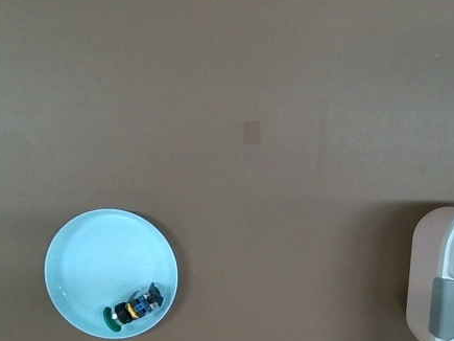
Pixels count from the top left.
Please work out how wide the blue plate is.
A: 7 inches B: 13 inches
A

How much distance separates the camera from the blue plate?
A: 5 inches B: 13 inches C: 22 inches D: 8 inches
C

